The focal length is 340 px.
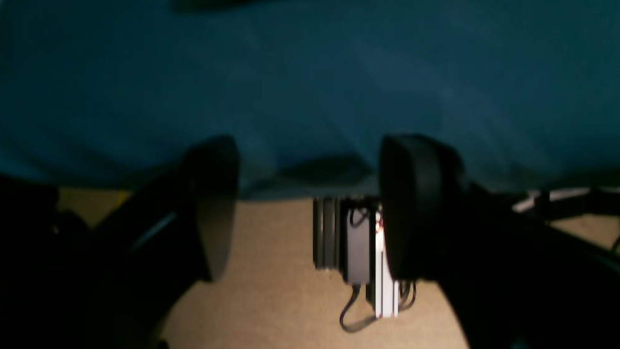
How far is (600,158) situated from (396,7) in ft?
0.296

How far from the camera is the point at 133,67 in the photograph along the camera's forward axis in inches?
4.60

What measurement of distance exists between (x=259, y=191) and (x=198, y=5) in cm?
6.6

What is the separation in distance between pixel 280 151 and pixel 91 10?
7.7cm

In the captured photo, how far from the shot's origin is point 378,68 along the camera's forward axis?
0.376 feet

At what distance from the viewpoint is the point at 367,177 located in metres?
0.126

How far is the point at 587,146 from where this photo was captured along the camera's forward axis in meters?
0.117

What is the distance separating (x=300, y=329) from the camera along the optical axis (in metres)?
0.929

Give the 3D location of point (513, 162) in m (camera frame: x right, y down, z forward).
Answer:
(0.073, -0.004, 0.119)

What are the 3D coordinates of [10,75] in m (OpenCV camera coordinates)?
(-0.102, -0.033, 0.119)

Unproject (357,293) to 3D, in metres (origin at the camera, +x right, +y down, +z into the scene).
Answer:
(0.130, 0.327, 0.915)

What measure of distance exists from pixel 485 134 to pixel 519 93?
0.017 m

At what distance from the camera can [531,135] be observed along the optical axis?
0.384 feet

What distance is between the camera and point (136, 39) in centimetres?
11.5

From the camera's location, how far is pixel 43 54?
11.7cm

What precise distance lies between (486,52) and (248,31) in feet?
0.259

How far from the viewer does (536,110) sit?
11.5cm

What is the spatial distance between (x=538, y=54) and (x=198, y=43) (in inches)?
4.45
